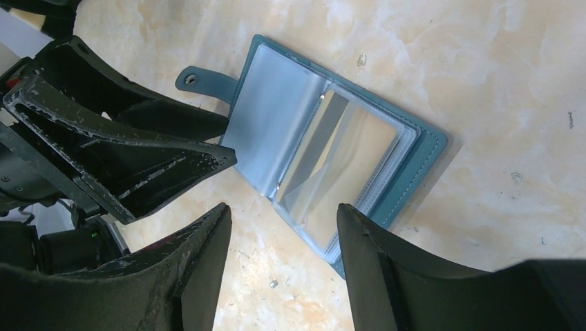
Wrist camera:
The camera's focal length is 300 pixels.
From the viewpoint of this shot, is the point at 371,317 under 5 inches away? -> Yes.
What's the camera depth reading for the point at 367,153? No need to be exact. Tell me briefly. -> The point at 367,153 sits 7 inches from the camera.
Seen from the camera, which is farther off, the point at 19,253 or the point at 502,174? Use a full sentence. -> Depth comparison of the point at 19,253 and the point at 502,174: the farther is the point at 19,253.
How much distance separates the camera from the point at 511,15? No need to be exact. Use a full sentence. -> The camera's distance to the point at 511,15 comes out to 5 inches.
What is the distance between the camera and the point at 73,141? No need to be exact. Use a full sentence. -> From where the picture was taken, the point at 73,141 is about 6 inches away.
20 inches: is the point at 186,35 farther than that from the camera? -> No.
